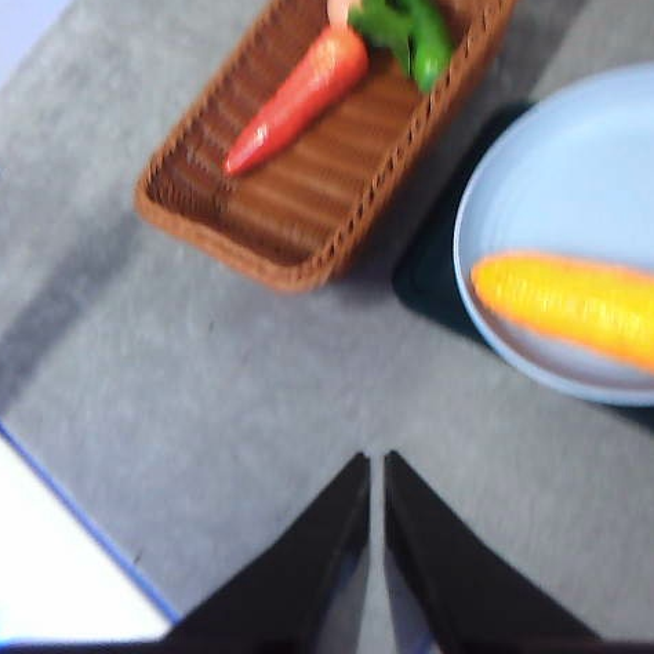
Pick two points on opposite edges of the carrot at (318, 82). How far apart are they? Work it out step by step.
Actual size ≈ 12.4 cm
Endpoints: (251, 168), (357, 35)
Apparent size = √((357 − 251)² + (168 − 35)²) = 170 px
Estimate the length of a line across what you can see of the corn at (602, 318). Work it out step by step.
Actual size ≈ 4.4 cm
Endpoints: (595, 351), (616, 265)
Apparent size = √((616 − 595)² + (351 − 265)²) = 89 px
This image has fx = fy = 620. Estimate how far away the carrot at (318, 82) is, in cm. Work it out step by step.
Depth = focal length × actual size / apparent size = 620 × 12.4 / 170 = 45.2 cm
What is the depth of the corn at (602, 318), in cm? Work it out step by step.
Depth = focal length × actual size / apparent size = 620 × 4.4 / 89 = 30.7 cm
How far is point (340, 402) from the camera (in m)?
0.39
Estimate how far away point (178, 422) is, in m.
0.43
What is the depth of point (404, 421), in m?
0.37
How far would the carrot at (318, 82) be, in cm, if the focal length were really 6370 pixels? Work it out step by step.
Depth = focal length × actual size / apparent size = 6370 × 12.4 / 170 = 464.6 cm
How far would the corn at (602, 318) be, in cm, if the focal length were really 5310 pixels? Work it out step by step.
Depth = focal length × actual size / apparent size = 5310 × 4.4 / 89 = 262.5 cm
